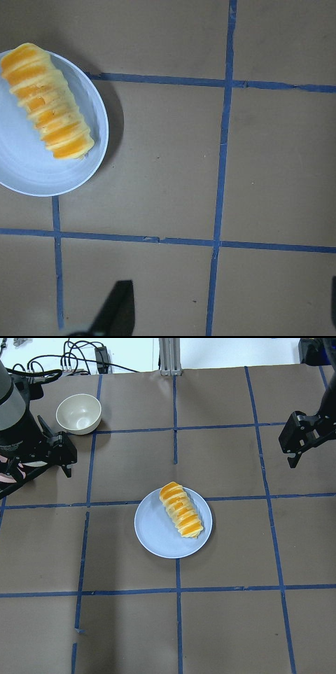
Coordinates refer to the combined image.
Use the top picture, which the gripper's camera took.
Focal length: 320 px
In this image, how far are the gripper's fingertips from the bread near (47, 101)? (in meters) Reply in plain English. Measured at the fingertips, my distance to the bread near (47, 101) is 0.351 m.
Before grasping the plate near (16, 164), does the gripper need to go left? Yes
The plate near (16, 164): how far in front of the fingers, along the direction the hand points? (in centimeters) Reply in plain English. Along the gripper's pointing direction, the plate near (16, 164) lies ahead of the fingertips by 31.4 cm.
